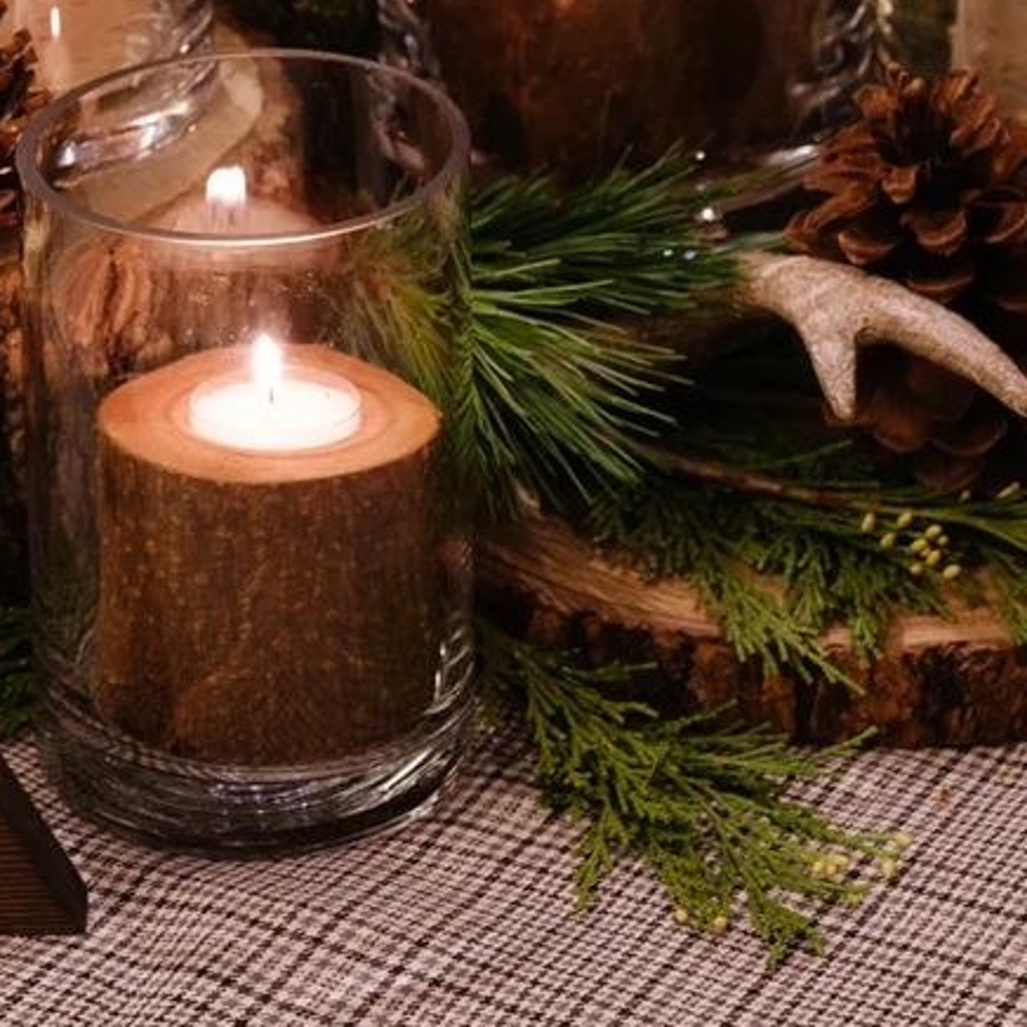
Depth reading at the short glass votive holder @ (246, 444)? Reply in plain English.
The z-distance from the camera to the short glass votive holder @ (246, 444) is 43.3 inches.
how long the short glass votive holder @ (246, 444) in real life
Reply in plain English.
The longest measurement of the short glass votive holder @ (246, 444) is around 6.8 inches.
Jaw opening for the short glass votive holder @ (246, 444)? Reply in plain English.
To fit around the short glass votive holder @ (246, 444), the fingers should spread 3.5 inches.
